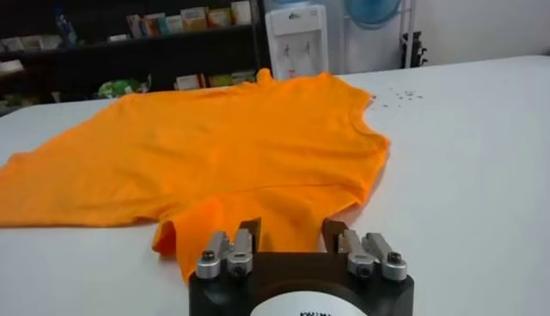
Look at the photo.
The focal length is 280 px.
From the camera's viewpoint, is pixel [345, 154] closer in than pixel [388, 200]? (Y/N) N
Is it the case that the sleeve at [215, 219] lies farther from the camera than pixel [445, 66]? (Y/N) N
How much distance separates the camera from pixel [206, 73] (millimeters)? approximately 1871 mm
